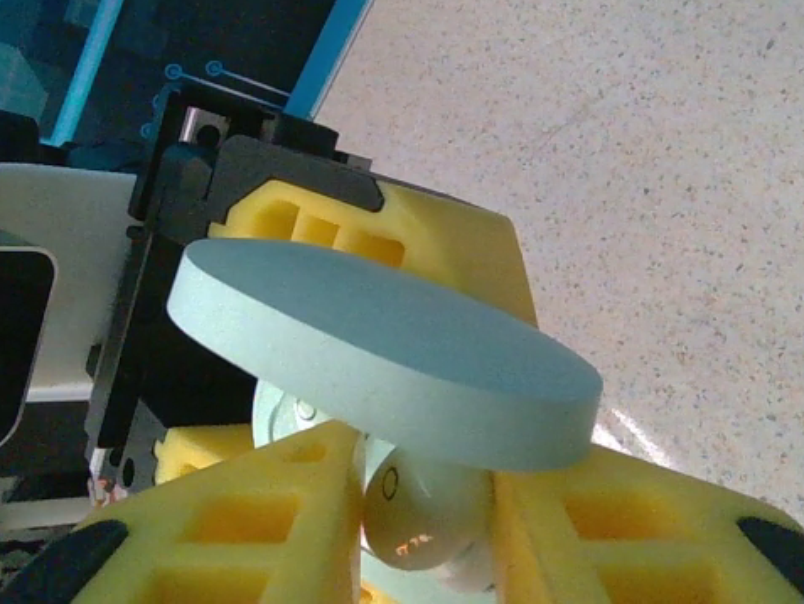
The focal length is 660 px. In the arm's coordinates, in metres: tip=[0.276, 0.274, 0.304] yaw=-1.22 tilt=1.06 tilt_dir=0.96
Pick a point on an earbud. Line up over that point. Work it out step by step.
Earbud: pixel (427, 510)
Where the gripper would land: (426, 451)
Gap right in the picture ~ 0.007 m
Gap up in the picture ~ -0.006 m
Picture right, in the arm's axes = (cos(yaw), sin(yaw)) = (cos(-1.22), sin(-1.22)) = (0.344, -0.939)
Picture up, in the arm's axes = (-sin(yaw), cos(yaw)) = (0.939, 0.344)
Move = gap right * picture right + gap up * picture up = 0.007 * (0.344, -0.939) + (-0.006) * (0.939, 0.344) = (-0.003, -0.009) m
Goal = tip + move = (0.276, 0.274) + (-0.003, -0.009) = (0.273, 0.265) m
Length of the move = sqrt((-0.003)**2 + (-0.009)**2) = 0.009 m
Lined up already (within 0.02 m)? 0.009 < 0.02, so yes
